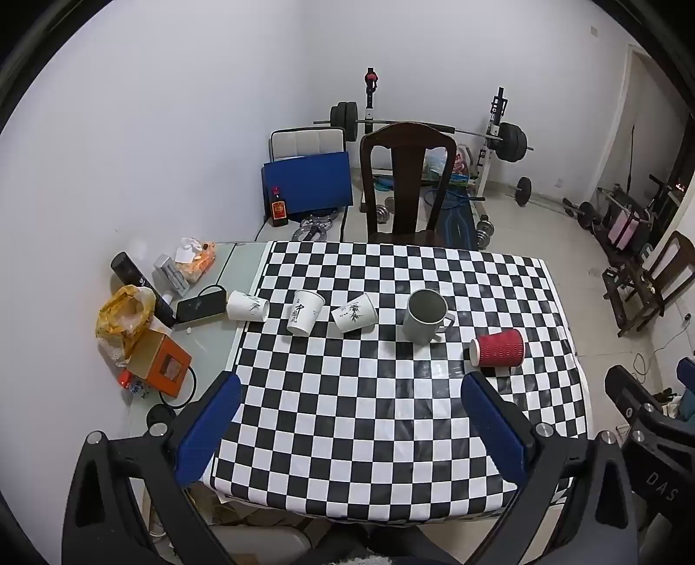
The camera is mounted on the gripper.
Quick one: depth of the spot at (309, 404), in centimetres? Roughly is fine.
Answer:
51cm
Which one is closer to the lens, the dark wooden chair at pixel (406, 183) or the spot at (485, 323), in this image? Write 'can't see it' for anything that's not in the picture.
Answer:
The spot at (485, 323)
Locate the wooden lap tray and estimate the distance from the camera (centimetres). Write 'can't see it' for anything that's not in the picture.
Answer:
can't see it
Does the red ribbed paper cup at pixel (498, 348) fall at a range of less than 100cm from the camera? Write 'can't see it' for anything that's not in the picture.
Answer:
Yes
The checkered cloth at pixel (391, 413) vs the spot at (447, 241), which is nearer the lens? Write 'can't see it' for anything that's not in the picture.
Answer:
The checkered cloth at pixel (391, 413)
